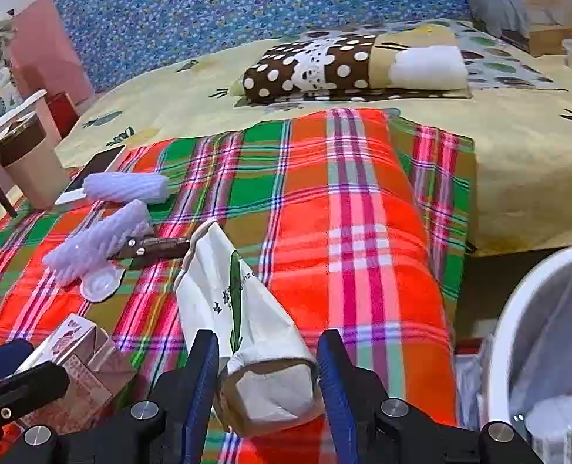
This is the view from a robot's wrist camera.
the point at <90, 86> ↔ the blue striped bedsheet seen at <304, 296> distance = no blue striped bedsheet in view
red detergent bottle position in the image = not in the image
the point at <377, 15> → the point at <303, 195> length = 1225 millimetres
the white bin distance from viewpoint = 221 millimetres
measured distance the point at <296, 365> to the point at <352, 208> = 183 millimetres
